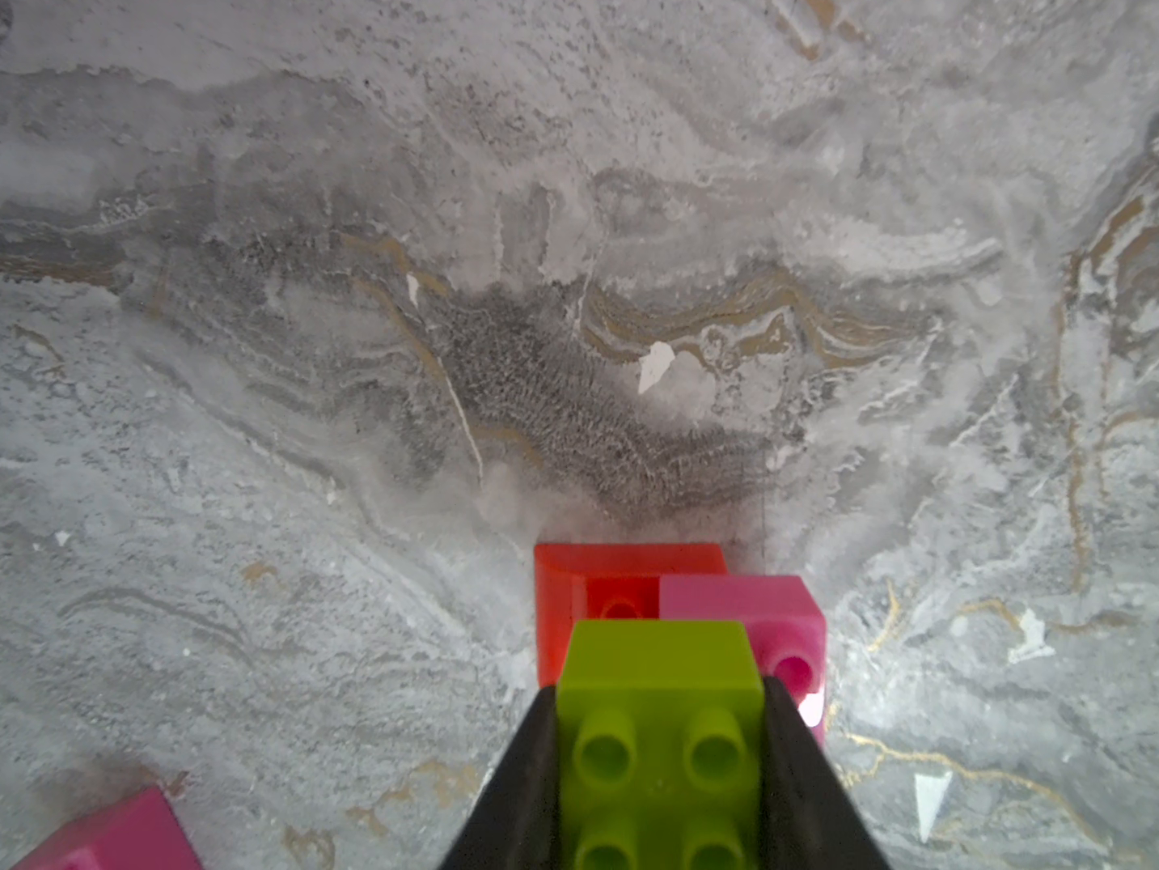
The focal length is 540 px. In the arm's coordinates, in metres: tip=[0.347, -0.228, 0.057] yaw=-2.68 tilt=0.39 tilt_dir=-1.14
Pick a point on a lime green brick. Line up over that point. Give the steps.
Lime green brick: pixel (658, 654)
Going straight down, the gripper lands at: (659, 704)
Gap right in the image ~ 0.000 m
Gap up in the image ~ 0.016 m
Image right, in the arm's axes = (cos(yaw), sin(yaw)) = (cos(-2.68), sin(-2.68)) = (-0.895, -0.445)
Image up, in the arm's axes = (-sin(yaw), cos(yaw)) = (0.445, -0.895)
Move = gap right * image right + gap up * image up = 0.000 * (-0.895, -0.445) + 0.016 * (0.445, -0.895) = (0.007, -0.014) m
Goal = tip + move = (0.347, -0.228) + (0.007, -0.014) = (0.354, -0.242) m
Distance to move = sqrt(0.007**2 + (-0.014)**2) = 0.016 m
Lined up before moving (within 0.02 m)? 0.016 < 0.02, so yes
